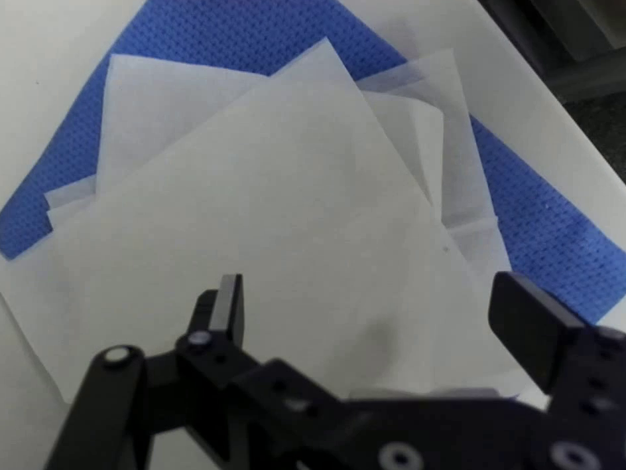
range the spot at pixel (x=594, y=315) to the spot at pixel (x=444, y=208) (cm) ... 8.4
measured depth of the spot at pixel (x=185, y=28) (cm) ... 19.8
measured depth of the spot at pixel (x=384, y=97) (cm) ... 19.4
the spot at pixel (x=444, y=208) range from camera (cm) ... 20.5
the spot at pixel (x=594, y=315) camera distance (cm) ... 21.5
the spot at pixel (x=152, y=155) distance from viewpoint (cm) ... 20.4
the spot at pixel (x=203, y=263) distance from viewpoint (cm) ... 21.5
